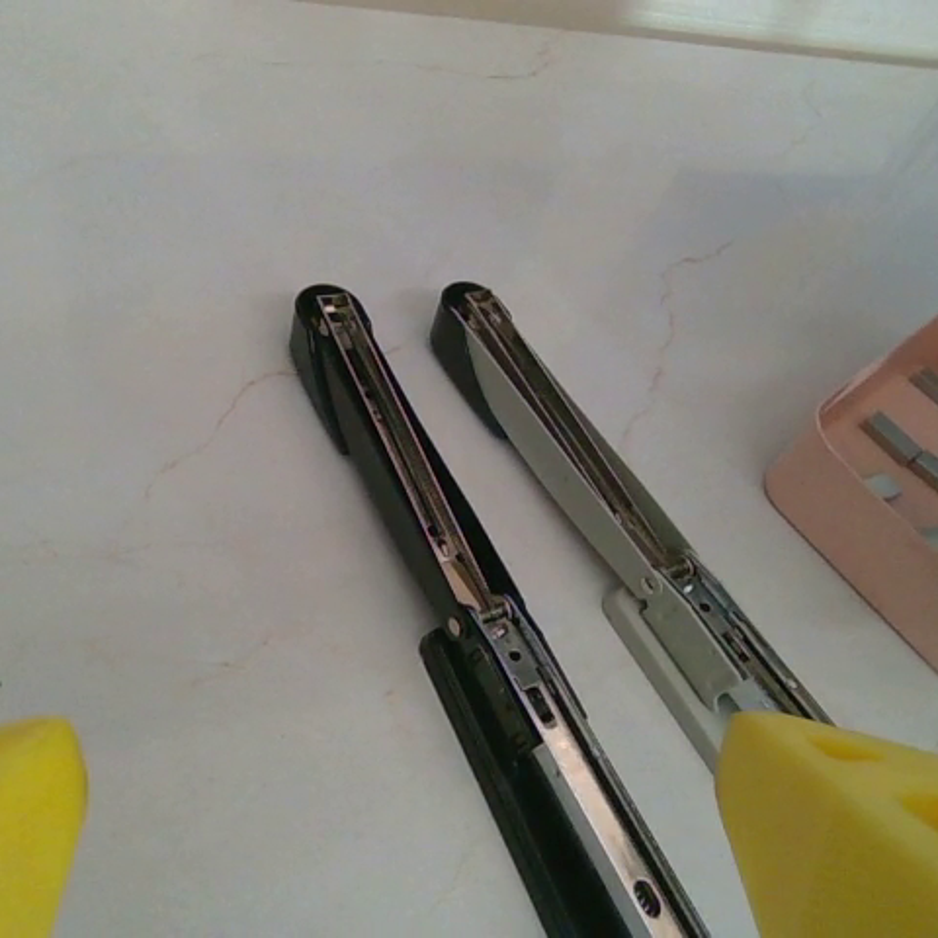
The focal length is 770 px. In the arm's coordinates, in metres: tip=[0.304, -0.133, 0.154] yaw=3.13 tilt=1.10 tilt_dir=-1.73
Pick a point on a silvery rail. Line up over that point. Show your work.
Silvery rail: pixel (407, 489)
Spot straight below the gripper: (266, 901)
Offset right in the picture ≈ 0.034 m
Offset up in the picture ≈ 0.117 m
Picture right, in the arm's axes = (cos(yaw), sin(yaw)) = (cos(3.13), sin(3.13)) = (-1.000, 0.012)
Picture up, in the arm's axes = (-sin(yaw), cos(yaw)) = (-0.012, -1.000)
Move = offset right × picture right + offset up × picture up = 0.034 × (-1.000, 0.012) + 0.117 × (-0.012, -1.000) = (-0.035, -0.117) m
Target = tip + move = (0.304, -0.133) + (-0.035, -0.117) = (0.269, -0.250) m
Distance to move = √((-0.035)² + (-0.117)²) = 0.122 m
Already lined up (within 0.02 m)? 0.122 ≥ 0.02, so no
